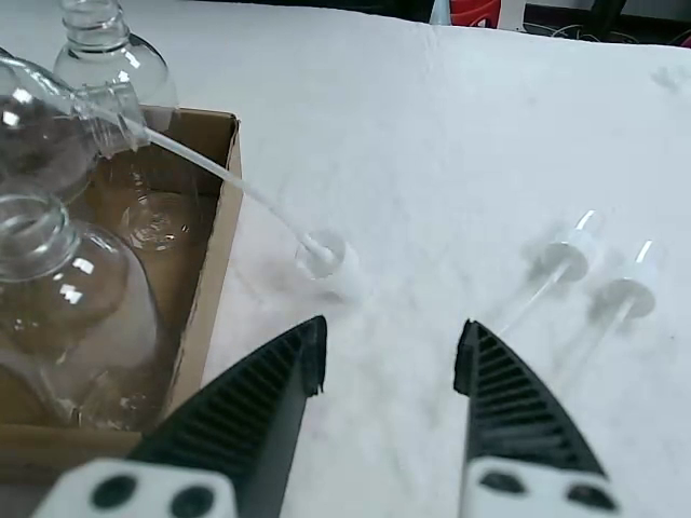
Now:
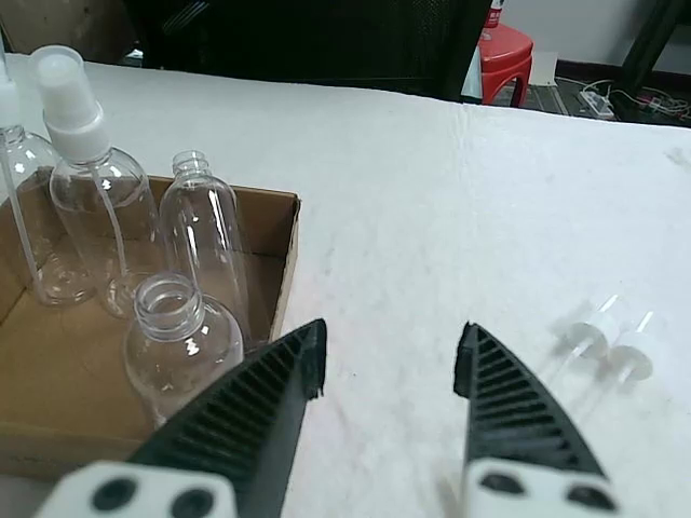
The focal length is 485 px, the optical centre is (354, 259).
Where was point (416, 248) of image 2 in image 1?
[382, 180]
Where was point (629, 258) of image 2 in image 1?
[621, 184]
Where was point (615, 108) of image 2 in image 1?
hidden
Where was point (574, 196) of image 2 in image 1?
[558, 121]
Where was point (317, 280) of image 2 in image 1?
[266, 219]
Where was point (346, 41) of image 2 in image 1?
out of view
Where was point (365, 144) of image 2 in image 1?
[321, 67]
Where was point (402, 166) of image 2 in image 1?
[364, 91]
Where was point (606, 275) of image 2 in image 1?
[596, 204]
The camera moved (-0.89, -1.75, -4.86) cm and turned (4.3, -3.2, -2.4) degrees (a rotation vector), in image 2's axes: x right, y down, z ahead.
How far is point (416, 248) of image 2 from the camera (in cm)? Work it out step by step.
In image 1: (382, 180)
Lens distortion: small
Corrected for the turn = (382, 180) rotated by (-4.3, 3.2, 2.4) degrees = (411, 218)
Disparity in y = 218 - 248 = -30 px
Pixels from centre = 218 - 259 = -41 px
Depth = (focal length × move down - pixels from centre × move ahead) / disparity = (485 × (-1.75) - (-41) × (-4.86)) / (-30) = (-848.75 - 199.26) / (-30) = -1048.01 / (-30) = 34.9 cm
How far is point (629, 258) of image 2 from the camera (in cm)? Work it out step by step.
In image 1: (621, 184)
Lens distortion: small
Corrected for the turn = (621, 184) rotated by (-4.3, 3.2, 2.4) degrees = (657, 231)
Disparity in x = 657 - 629 = 28 px
Pixels from centre = 657 - 354 = 303 px
Depth = (focal length × move right - pixels from centre × move ahead) / disparity = (485 × (-0.89) - 303 × (-4.86)) / 28 = (-431.65 - (-1472.58)) / 28 = 1040.93 / 28 = 37.2 cm
